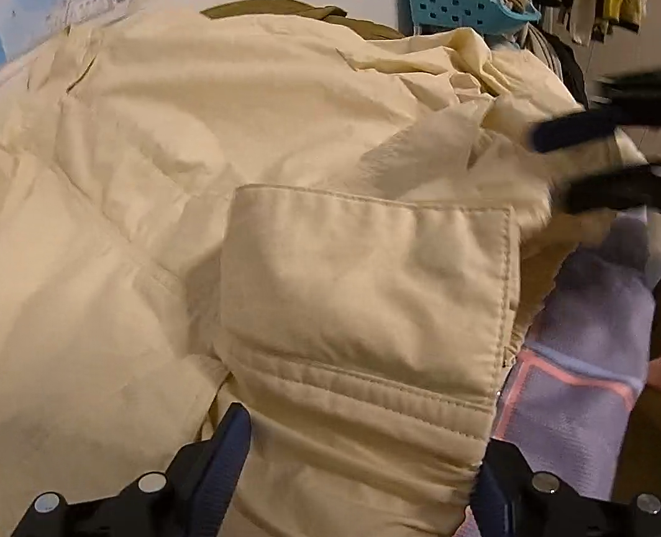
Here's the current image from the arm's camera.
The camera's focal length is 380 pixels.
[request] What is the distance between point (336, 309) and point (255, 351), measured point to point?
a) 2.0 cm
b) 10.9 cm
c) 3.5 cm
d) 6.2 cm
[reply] c
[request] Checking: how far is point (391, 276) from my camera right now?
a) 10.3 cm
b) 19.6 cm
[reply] a
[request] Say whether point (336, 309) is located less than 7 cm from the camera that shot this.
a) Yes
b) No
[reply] b
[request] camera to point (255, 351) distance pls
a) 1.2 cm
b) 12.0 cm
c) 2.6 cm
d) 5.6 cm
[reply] b
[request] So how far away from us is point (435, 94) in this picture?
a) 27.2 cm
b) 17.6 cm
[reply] a
